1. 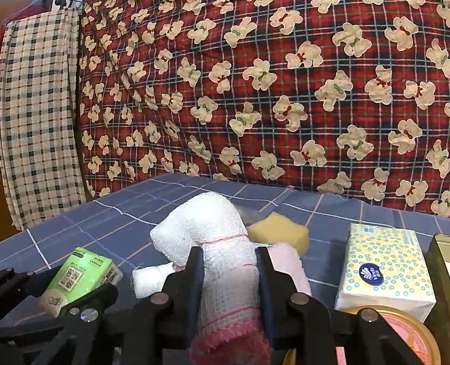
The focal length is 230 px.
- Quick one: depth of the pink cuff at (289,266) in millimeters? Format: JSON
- {"answer_mm": 174}
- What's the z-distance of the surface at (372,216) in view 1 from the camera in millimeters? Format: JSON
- {"answer_mm": 368}
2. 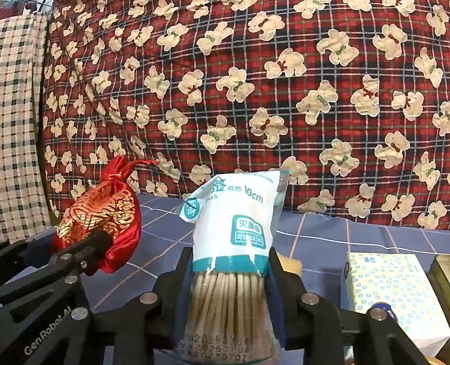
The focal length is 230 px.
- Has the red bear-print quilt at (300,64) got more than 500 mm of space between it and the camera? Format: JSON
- {"answer": false}
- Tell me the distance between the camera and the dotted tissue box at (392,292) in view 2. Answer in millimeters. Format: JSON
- {"answer_mm": 145}
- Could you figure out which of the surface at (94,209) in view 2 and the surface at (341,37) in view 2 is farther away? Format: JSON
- {"answer": "surface at (341,37) in view 2"}
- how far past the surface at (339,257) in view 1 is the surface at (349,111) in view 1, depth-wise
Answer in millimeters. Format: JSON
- {"answer_mm": 118}
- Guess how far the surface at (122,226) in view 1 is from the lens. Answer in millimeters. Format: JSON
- {"answer_mm": 366}
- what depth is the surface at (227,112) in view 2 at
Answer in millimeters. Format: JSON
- {"answer_mm": 438}
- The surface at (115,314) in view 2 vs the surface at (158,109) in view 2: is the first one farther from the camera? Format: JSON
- {"answer": false}
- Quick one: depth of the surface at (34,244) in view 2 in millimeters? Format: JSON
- {"answer_mm": 114}
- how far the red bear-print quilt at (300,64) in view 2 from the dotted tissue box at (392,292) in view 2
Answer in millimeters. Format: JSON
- {"answer_mm": 373}
